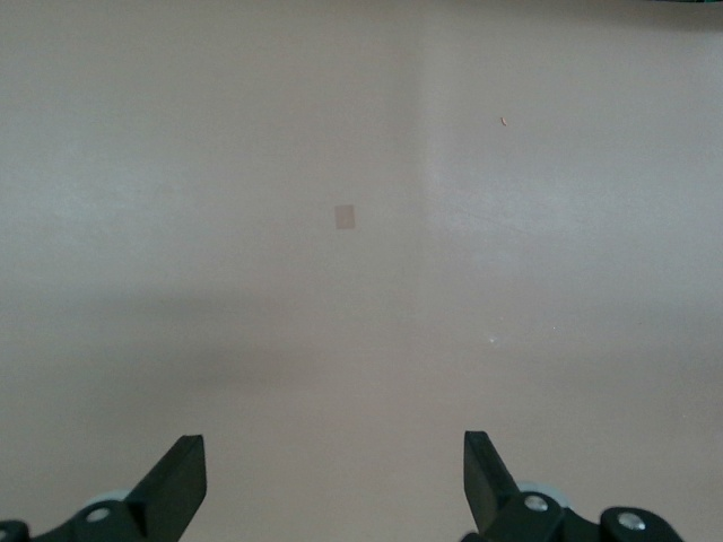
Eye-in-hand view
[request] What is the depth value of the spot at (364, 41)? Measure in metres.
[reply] Roughly 0.527m
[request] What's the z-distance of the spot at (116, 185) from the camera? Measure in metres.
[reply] Roughly 0.533m
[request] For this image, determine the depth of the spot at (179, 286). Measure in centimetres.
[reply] Roughly 54.7cm
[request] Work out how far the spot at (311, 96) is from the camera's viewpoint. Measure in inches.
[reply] Roughly 20.9in
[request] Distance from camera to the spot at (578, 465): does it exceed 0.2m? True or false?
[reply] True
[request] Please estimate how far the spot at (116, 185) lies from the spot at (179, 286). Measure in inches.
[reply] Roughly 5.6in
